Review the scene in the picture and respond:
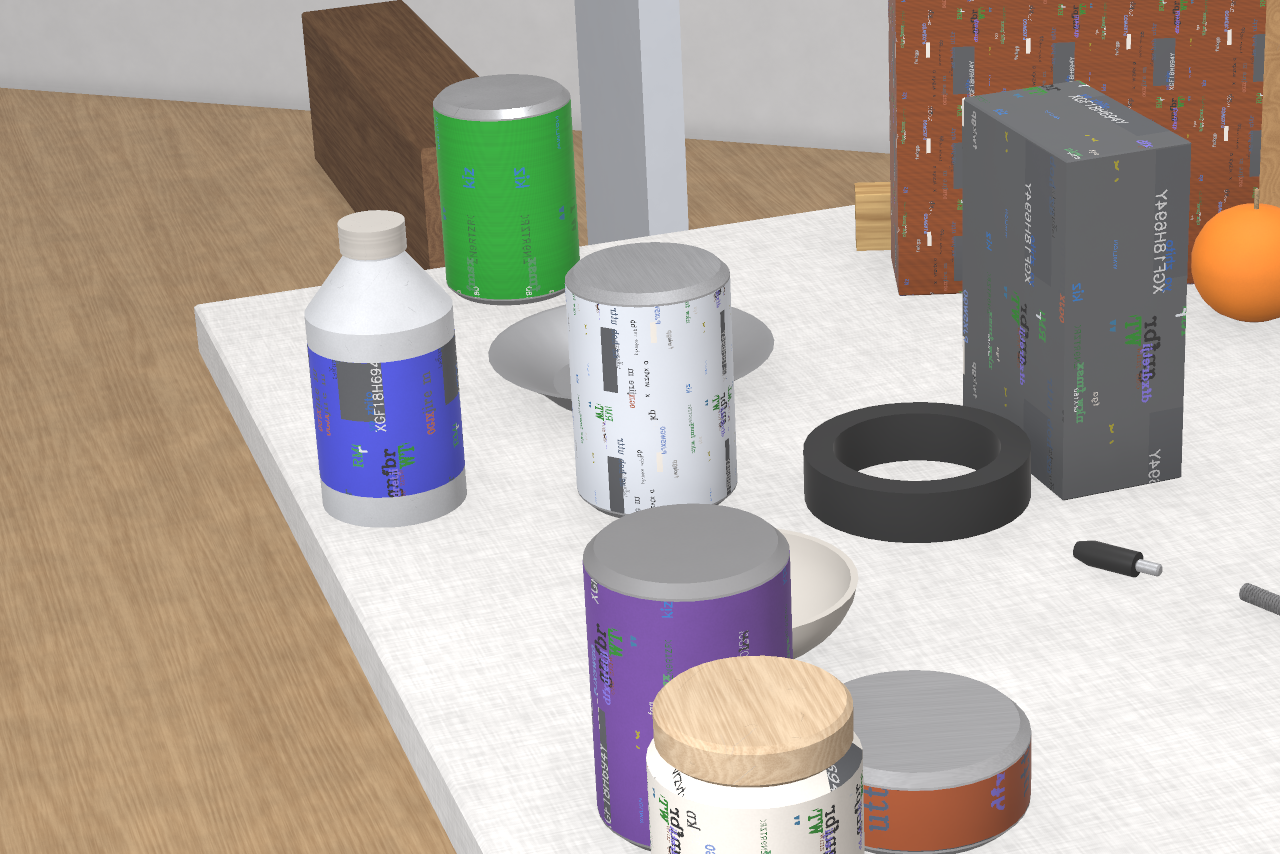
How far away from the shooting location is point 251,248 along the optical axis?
14.723 feet

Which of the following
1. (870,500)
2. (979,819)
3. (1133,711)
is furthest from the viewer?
(870,500)

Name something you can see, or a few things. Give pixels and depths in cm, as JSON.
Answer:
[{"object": "can", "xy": [506, 188], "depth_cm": 154.8}, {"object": "plug", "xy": [1114, 559], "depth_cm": 124.2}]

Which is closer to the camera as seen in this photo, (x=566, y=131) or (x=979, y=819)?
(x=979, y=819)

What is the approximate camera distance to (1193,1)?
149.9cm

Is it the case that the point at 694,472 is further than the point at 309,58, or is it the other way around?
the point at 309,58

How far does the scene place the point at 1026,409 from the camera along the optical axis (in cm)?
133.6

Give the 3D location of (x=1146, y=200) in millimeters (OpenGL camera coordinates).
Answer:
(221, 99, -1273)

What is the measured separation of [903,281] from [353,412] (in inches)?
14.90

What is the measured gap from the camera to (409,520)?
52.13 inches

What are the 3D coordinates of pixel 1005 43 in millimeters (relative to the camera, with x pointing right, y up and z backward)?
(189, 198, -1508)

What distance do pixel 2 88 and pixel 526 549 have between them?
427.4 centimetres

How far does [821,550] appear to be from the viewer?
3.994 feet

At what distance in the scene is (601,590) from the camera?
3.359 feet

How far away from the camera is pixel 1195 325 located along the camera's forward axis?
4.940 ft

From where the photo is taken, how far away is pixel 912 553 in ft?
4.182

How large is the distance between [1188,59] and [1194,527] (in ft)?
1.074

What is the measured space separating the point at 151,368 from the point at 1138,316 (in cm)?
289.5
